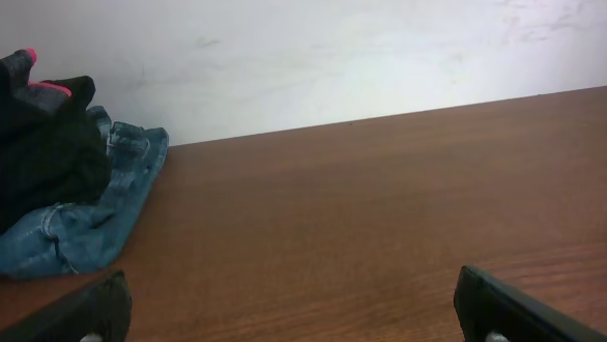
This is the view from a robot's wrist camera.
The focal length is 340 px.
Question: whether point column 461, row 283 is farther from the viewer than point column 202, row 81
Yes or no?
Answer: No

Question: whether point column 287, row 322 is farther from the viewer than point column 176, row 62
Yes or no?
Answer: No

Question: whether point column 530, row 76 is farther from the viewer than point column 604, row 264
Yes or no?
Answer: Yes

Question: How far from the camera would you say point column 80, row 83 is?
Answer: 41.5 centimetres

